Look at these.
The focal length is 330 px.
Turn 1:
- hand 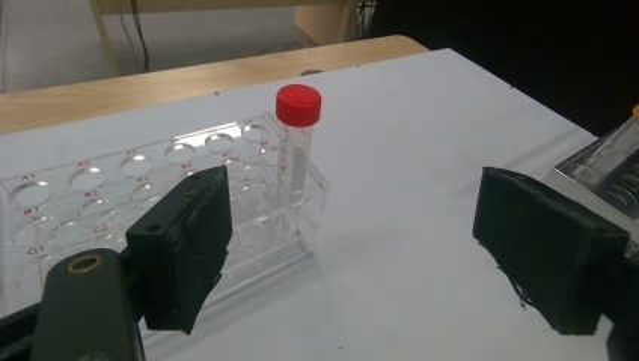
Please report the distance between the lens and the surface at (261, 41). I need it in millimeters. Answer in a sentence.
Looking through the camera, the surface at (261, 41) is about 2016 millimeters away.
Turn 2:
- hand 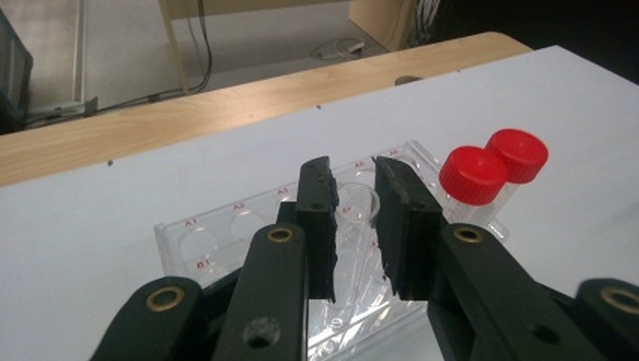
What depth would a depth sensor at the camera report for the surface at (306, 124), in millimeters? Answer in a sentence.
From the viewpoint of this photo, the surface at (306, 124) is 325 millimeters away.
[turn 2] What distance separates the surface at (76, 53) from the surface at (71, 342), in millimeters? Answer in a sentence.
The Euclidean distance from the surface at (76, 53) to the surface at (71, 342) measures 2067 millimeters.
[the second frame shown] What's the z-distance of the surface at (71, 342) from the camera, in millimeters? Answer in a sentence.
The surface at (71, 342) appears at a camera distance of 183 millimeters.
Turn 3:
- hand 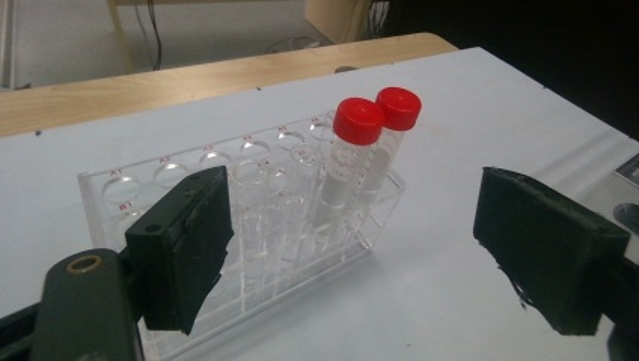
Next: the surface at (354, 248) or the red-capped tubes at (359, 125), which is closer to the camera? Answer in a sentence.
Between the surface at (354, 248) and the red-capped tubes at (359, 125), the one closer to the camera is the red-capped tubes at (359, 125).
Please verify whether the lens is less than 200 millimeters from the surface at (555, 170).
no
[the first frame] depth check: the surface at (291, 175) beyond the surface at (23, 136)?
no
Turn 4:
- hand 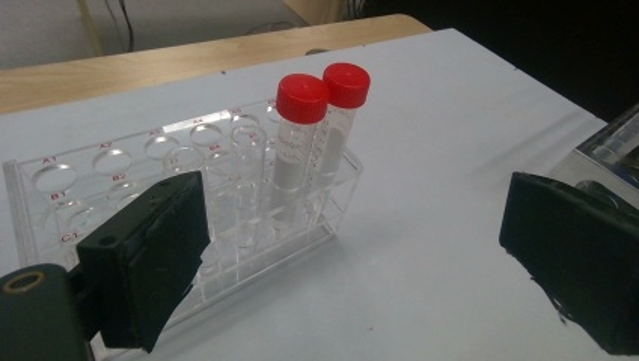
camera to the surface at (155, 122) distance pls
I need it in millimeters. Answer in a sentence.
From where the picture was taken, the surface at (155, 122) is about 282 millimeters away.
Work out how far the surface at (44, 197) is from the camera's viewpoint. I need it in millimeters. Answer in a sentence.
The camera is separated from the surface at (44, 197) by 142 millimeters.
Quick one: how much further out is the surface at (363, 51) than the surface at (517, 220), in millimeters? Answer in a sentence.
Measured from the camera, the surface at (363, 51) sits behind the surface at (517, 220) by 342 millimeters.
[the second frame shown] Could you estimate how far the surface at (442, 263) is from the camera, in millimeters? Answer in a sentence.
In camera coordinates, the surface at (442, 263) has a depth of 72 millimeters.
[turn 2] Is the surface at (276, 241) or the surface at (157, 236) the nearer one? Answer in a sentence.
Comparing the surface at (276, 241) and the surface at (157, 236), the smaller distance from the camera belongs to the surface at (276, 241).
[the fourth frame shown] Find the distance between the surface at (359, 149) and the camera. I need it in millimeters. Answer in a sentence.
The photo places the surface at (359, 149) at a depth of 305 millimeters.
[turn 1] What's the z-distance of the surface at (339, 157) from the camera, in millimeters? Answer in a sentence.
The estimated depth of the surface at (339, 157) from the camera is 318 millimeters.
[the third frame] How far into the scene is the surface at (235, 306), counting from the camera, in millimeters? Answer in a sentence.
The z-distance from the camera to the surface at (235, 306) is 201 millimeters.
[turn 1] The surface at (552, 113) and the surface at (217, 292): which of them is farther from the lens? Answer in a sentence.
Of the surface at (552, 113) and the surface at (217, 292), the camera is farther from the surface at (552, 113).
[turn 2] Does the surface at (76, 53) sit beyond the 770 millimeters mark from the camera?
yes
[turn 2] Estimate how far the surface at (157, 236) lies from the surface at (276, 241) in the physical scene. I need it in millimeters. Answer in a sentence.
The distance of the surface at (276, 241) from the surface at (157, 236) is about 103 millimeters.
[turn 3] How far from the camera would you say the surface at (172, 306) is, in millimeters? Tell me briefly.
The depth of the surface at (172, 306) is 66 millimeters.
